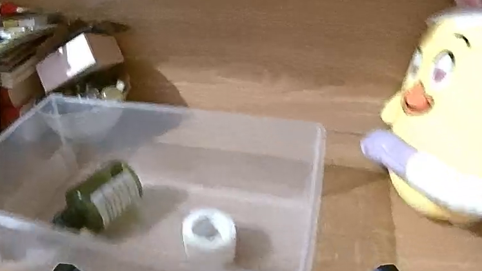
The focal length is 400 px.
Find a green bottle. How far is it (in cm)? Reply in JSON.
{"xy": [100, 199], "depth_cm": 28.9}
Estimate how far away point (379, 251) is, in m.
0.29
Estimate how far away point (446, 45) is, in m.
0.26
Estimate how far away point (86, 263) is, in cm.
22.3
